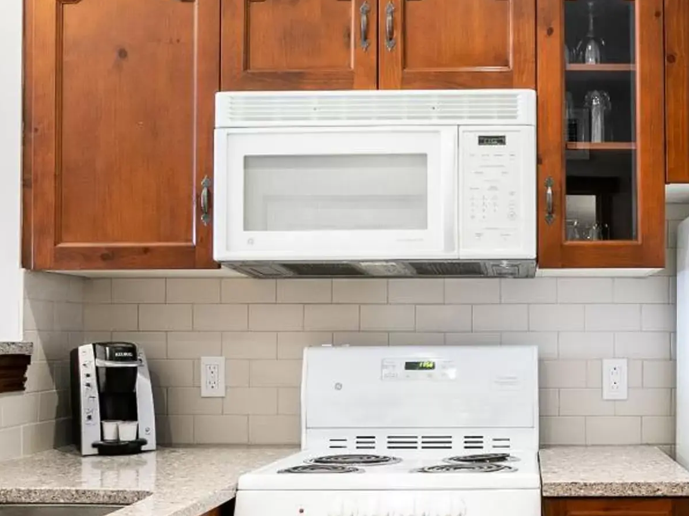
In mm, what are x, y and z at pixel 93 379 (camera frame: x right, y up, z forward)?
(-640, -324, 2500)

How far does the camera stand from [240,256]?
2.31 m

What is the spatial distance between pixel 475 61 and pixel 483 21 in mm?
103

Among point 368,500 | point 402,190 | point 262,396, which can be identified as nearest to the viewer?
point 368,500

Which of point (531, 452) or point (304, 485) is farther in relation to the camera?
point (531, 452)

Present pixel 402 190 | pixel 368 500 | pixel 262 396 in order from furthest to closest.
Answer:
pixel 262 396 → pixel 402 190 → pixel 368 500

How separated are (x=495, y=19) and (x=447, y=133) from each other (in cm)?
34

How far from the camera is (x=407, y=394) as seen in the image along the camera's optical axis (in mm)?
2479

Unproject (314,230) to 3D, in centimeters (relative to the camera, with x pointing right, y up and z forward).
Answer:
(-6, 6, 230)

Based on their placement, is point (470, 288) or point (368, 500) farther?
point (470, 288)

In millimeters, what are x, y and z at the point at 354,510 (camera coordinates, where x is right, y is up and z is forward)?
(22, -527, 1891)

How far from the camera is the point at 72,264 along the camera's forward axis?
8.08ft

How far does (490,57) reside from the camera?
2.36 meters

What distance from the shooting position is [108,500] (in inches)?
75.7

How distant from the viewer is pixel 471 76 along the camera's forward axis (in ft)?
7.72

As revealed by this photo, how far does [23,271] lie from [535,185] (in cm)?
130

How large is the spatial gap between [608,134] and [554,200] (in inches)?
8.8

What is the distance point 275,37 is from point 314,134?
0.30m

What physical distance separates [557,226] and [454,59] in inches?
19.2

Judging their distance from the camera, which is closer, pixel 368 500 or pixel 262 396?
pixel 368 500

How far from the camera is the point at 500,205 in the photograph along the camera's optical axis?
7.31 feet

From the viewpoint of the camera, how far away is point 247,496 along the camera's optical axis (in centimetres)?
196

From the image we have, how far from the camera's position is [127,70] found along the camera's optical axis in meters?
2.51
